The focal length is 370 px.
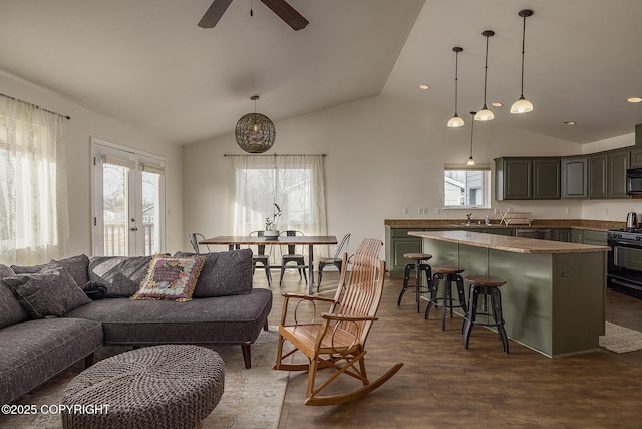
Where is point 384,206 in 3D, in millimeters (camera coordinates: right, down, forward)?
(1209, -152, 7059)

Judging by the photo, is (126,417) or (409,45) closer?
(126,417)

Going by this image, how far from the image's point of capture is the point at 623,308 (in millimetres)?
4480

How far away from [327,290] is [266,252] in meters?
1.91

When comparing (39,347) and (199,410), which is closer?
(199,410)

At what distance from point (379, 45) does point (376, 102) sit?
2.29 meters

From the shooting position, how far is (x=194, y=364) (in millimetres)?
1986

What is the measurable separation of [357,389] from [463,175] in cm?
574

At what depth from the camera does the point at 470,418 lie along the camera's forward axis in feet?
7.06

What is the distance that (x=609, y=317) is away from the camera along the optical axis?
13.5 ft

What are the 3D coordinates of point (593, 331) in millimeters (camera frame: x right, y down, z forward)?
(2316, 990, 3164)

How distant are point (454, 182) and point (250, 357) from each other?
562 cm

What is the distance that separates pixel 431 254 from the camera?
5008 millimetres

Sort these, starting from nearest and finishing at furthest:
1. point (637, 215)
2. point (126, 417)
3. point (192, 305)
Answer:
point (126, 417), point (192, 305), point (637, 215)

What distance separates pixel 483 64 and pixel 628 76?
5.16 ft

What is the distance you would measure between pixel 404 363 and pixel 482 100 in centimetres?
471

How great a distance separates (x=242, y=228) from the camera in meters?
7.09

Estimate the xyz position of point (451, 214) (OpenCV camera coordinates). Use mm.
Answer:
(2483, 0, 7055)

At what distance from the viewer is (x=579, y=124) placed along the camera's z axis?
19.4 feet

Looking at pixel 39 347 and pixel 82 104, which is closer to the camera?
pixel 39 347

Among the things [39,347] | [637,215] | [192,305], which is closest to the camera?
[39,347]

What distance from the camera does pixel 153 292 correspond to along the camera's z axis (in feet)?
10.4

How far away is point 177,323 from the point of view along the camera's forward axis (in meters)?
2.77
